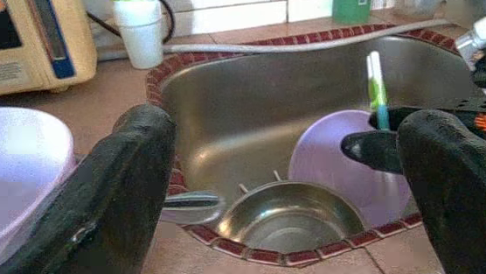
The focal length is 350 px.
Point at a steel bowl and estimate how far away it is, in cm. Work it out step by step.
Position in the image: (286, 217)
Opposite edges: (223, 217), (360, 217)
Span in pixels = 360 - 223 = 137 px
Real span ≈ 14.7 cm
Distance = focal length · real span / span in pixels = 350 · 14.7 / 137 = 37.6 cm
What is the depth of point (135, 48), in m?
0.414
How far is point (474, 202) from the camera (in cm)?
6.9
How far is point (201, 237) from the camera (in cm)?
21.7
